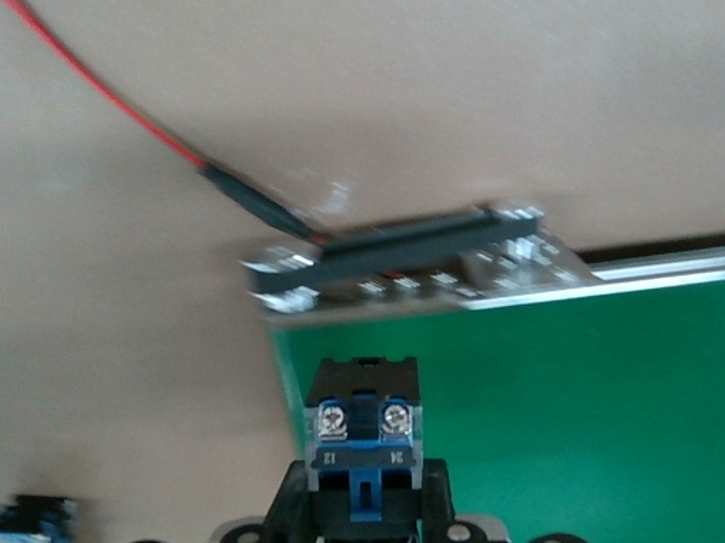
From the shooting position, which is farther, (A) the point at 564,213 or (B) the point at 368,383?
(A) the point at 564,213

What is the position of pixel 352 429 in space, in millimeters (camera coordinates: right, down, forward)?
(-2, 41, 144)

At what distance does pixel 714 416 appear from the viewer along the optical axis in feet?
0.754

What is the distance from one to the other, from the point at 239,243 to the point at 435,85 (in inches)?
4.75

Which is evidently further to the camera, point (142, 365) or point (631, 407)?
point (142, 365)

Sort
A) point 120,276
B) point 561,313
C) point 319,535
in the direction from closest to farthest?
point 319,535, point 561,313, point 120,276

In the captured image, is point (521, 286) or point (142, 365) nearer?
point (521, 286)

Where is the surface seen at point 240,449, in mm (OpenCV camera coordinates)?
(-70, 104, 325)

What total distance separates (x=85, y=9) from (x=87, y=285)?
0.420ft

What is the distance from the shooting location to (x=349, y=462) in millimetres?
139

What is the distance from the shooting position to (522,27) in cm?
24.0

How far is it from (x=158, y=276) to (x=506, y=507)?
0.668 feet

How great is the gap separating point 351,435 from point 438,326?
3.32 inches

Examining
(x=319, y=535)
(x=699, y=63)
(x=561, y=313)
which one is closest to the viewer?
(x=319, y=535)

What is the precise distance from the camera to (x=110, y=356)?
304mm

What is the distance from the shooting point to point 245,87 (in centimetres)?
25.2

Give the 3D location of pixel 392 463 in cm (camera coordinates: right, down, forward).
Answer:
(0.8, 4.8, 13.8)

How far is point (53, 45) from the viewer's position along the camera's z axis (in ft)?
0.810

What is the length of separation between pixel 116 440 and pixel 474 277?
0.231 m

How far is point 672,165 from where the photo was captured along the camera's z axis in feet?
0.850

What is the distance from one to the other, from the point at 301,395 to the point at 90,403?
151 mm

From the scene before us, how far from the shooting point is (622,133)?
10.01 inches

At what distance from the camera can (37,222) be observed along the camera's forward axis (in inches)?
10.93
